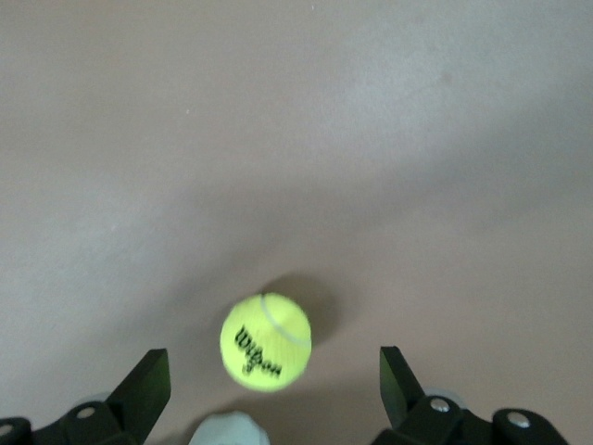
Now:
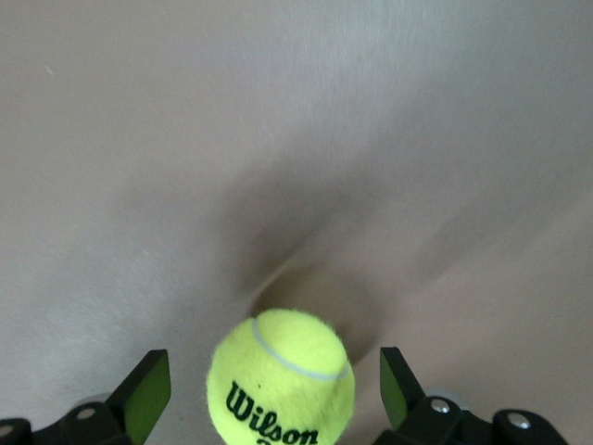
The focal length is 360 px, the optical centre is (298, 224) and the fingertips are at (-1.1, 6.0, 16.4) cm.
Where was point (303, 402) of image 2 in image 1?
[279, 347]
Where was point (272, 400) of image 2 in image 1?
[263, 340]
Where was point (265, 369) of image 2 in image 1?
[263, 323]
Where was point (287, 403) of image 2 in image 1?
[270, 345]
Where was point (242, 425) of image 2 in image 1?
[241, 350]
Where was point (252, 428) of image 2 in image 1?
[247, 353]
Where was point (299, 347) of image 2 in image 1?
[284, 317]
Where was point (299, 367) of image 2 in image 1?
[282, 328]
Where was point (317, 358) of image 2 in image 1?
[293, 326]
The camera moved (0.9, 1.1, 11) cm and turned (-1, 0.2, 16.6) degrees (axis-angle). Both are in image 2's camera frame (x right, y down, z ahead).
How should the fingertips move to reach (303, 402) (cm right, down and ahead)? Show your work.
In image 1: (279, 347)
Lens distortion: small
Without the rotation = (279, 347) rotated by (1, -0.2, -16.6) degrees = (313, 341)
Parallax in y = 341 - 402 = -61 px
Pixels from centre = 341 - 224 = 117 px
Depth = (focal length * move down - pixels from centre * move ahead) / parallax = (360 * 1.1 - 117 * 11) / (-61) = (396 - 1287) / (-61) = -891 / (-61) = 14.6 cm
Right of the camera = (x - centre x) * depth / focal length = (303 - 298) * 14.6 / 360 = 0.2 cm
Down from the camera = (y - centre y) * depth / focal length = (402 - 224) * 14.6 / 360 = 7.2 cm
From the fingertips = (right, down, depth) - fingertips = (0.2, 7.2, 14.6) - (-1.1, 6.0, 16.4) = (1.3, 1.2, -1.8) cm
Is that point where the fingertips would close? maybe
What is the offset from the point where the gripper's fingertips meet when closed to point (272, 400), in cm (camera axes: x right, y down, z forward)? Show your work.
In image 1: (263, 340)
Lens distortion: small
Without the rotation = (263, 340) rotated by (1, -0.2, -16.6) degrees = (295, 339)
Parallax in y = 339 - 400 = -61 px
Pixels from centre = 339 - 224 = 115 px
Depth = (focal length * move down - pixels from centre * move ahead) / parallax = (360 * 1.1 - 115 * 11) / (-61) = (396 - 1265) / (-61) = -869 / (-61) = 14.2 cm
Right of the camera = (x - centre x) * depth / focal length = (272 - 298) * 14.2 / 360 = -1.0 cm
Down from the camera = (y - centre y) * depth / focal length = (400 - 224) * 14.2 / 360 = 6.9 cm
From the fingertips = (right, down, depth) - fingertips = (-1.0, 6.9, 14.2) - (-1.1, 6.0, 16.4) = (0.1, 0.9, -2.2) cm
Is that point where the fingertips would close? yes
